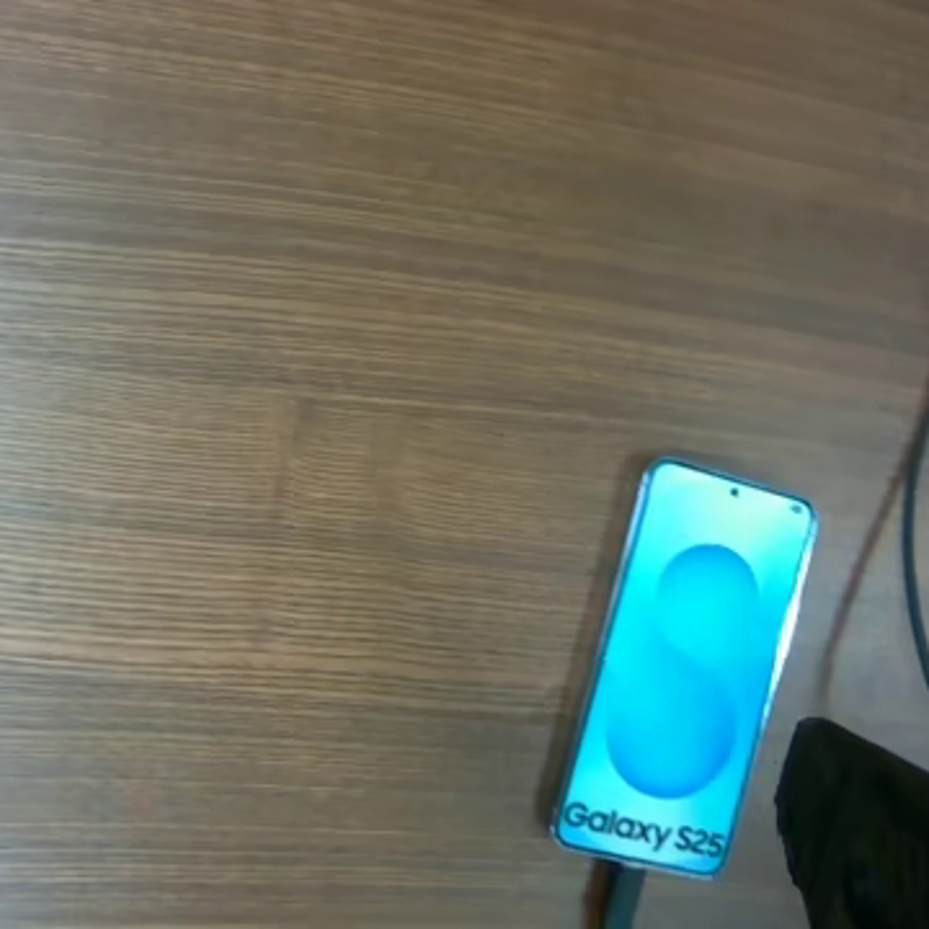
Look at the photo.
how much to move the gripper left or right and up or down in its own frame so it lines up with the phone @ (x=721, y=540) Move the gripper 12.4 cm right and 8.8 cm down.
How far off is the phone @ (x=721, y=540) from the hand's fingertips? Around 24.8 cm, I'd say.
